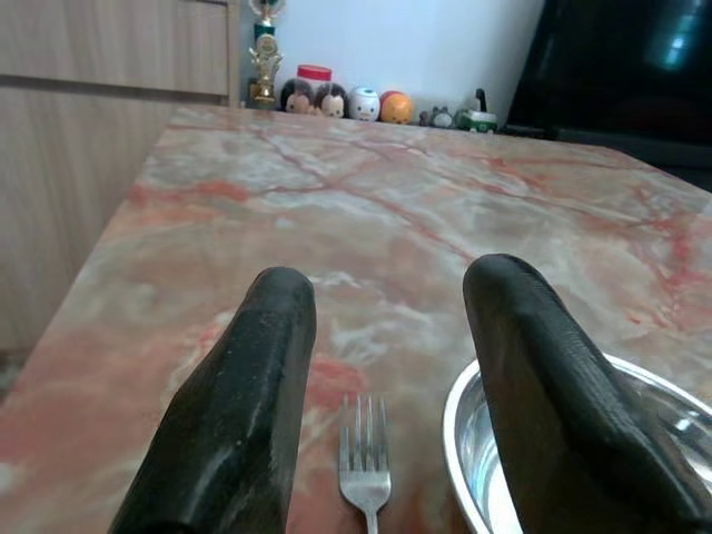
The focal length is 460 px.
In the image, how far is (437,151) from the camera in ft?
2.231

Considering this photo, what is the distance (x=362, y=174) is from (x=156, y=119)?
18.73 inches

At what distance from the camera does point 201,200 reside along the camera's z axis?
416mm

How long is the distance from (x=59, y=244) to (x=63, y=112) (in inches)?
10.48

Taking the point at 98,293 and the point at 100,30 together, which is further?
the point at 100,30

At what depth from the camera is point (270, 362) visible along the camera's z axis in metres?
0.066

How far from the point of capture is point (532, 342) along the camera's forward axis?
0.238 ft

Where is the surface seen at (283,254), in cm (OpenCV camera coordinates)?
(-6.1, -0.9, 35.3)

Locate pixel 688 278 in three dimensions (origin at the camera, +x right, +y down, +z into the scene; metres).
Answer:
(0.310, 0.012, 0.421)

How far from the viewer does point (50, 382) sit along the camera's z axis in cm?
22.0

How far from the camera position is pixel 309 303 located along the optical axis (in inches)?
3.85

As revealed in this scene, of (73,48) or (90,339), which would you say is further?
(73,48)

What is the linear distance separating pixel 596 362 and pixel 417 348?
215mm

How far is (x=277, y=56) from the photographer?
1187 millimetres

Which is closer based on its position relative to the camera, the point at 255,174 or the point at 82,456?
the point at 82,456

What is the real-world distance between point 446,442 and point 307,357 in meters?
0.098

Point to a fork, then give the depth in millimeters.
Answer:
(364,472), 199 millimeters

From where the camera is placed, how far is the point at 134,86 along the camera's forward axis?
0.765m
